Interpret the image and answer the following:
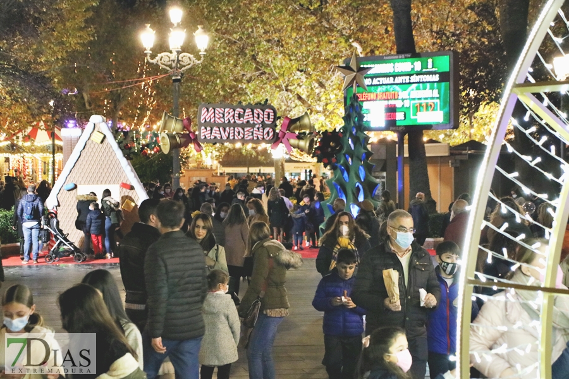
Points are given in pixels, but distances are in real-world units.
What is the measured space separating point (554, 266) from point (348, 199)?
49.8 feet

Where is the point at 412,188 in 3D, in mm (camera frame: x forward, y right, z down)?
(21062, 3569, -26)

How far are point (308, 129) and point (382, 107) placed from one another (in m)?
1.94

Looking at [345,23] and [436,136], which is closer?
[345,23]

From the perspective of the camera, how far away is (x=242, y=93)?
34.2 meters

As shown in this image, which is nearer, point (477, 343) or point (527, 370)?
point (527, 370)

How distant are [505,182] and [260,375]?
1995cm

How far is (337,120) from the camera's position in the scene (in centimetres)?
3098

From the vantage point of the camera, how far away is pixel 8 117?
29.5 meters

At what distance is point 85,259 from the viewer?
1731 centimetres

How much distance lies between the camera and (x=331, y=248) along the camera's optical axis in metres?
8.16

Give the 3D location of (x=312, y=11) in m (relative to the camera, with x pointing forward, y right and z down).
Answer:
(29.16, 1.09, -6.87)

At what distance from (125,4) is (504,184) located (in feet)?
85.8

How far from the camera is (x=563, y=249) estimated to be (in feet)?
24.9

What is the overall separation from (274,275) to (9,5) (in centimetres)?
1564

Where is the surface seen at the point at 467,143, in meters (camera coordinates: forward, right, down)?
(26.48, 6.42, -1.61)

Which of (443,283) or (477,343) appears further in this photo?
(443,283)

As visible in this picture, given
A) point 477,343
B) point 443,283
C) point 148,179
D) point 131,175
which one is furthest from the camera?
point 148,179

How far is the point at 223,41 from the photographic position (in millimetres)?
31594

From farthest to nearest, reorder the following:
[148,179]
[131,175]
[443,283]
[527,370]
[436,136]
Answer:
[436,136] > [148,179] > [131,175] > [443,283] > [527,370]

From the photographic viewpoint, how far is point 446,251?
6023 millimetres

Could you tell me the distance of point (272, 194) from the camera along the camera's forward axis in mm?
19047

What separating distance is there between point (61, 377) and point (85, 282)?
0.55 metres
